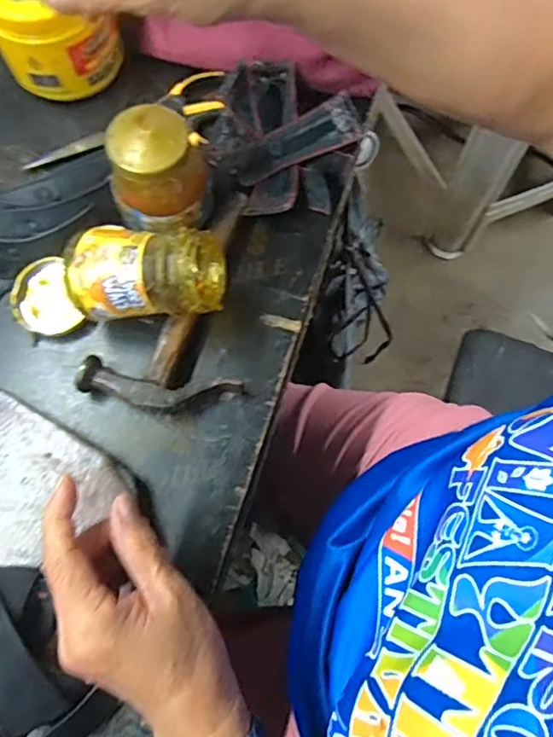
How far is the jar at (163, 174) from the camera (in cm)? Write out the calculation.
Opposite edges: (157, 103), (157, 230)
Real size: about 9.0 cm
Size in the image = 230 - 103 = 127 px
Focal length: about 570 px
Depth = focal length * real size / size in the image = 570 * 9.0 / 127 = 40.4 cm
